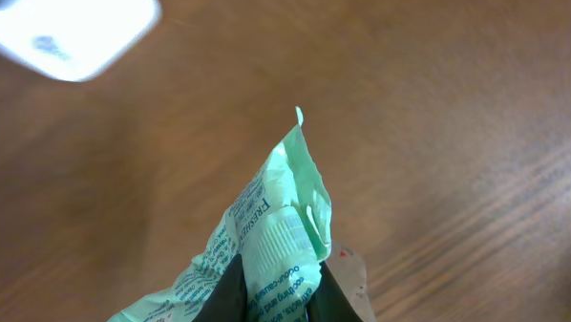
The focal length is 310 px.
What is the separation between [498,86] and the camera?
22.4cm

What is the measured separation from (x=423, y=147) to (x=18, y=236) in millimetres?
320

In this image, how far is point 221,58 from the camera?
237 mm

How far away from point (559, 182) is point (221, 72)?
0.26m

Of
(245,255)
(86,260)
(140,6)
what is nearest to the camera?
(245,255)

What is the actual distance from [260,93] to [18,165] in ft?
0.66

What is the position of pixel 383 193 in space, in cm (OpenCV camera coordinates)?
(7.1, 2.4, 22.6)

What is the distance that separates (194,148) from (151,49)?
86 mm

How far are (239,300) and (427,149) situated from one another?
0.20 metres

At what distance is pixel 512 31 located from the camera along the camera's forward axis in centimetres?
22.5

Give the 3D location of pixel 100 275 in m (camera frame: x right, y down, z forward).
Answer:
(-0.143, 0.089, 0.236)

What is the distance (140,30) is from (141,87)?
0.04m

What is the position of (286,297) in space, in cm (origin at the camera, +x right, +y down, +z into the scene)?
(0.0, 3.2, 7.4)

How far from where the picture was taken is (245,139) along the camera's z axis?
0.23 metres

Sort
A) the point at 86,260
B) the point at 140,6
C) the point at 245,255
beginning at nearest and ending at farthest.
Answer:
the point at 245,255 < the point at 140,6 < the point at 86,260

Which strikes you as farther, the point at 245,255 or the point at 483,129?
the point at 483,129

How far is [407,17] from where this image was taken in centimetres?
22.9

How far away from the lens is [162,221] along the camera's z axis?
235 millimetres

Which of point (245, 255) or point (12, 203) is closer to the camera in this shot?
point (245, 255)

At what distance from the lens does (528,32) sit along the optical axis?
0.735 feet

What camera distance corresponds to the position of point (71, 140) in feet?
0.79

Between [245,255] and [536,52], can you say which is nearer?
[245,255]

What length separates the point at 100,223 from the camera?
23.7cm
